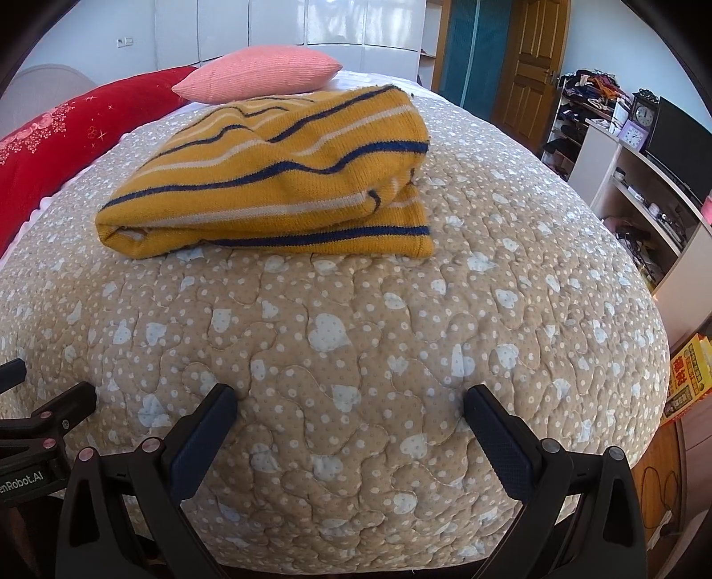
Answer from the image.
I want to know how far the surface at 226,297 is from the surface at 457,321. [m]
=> about 0.113 m
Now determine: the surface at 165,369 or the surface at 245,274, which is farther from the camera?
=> the surface at 245,274
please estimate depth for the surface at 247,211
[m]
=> about 0.116 m
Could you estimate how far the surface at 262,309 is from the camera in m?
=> about 0.124 m
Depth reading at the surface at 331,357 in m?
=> about 0.114 m
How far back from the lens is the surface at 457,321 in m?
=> about 0.124 m
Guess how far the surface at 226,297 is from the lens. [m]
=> about 0.125 m
